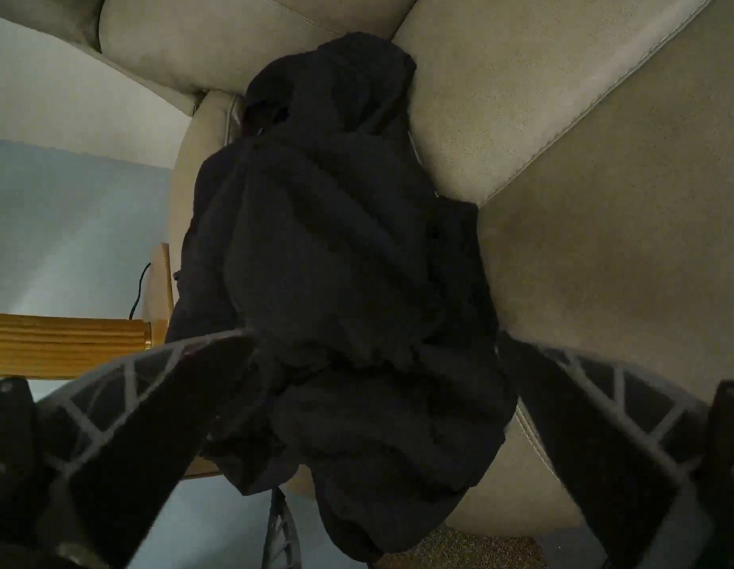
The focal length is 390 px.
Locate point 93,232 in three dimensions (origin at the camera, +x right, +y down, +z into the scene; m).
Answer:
(-0.878, -0.150, 1.164)

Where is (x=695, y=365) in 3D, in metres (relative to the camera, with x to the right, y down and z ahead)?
(0.172, 0.047, 0.184)

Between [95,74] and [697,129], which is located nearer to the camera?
[697,129]

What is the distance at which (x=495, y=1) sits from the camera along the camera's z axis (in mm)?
291

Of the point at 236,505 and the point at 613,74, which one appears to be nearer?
the point at 613,74

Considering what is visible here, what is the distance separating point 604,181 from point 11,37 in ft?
4.636

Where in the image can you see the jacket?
(340, 286)

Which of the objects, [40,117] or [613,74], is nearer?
[613,74]

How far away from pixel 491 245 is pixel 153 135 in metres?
1.381

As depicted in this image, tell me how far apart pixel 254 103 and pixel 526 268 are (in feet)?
1.182

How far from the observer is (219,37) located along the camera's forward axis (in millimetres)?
434

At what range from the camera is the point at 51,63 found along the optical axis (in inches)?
36.11

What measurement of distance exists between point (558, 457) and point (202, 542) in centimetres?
119.6

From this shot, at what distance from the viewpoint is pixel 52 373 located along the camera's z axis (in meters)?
0.648

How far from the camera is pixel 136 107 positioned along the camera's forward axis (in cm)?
113.8

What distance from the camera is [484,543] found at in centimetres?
85.6

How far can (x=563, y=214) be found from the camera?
0.240 metres

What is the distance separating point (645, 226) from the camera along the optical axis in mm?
199
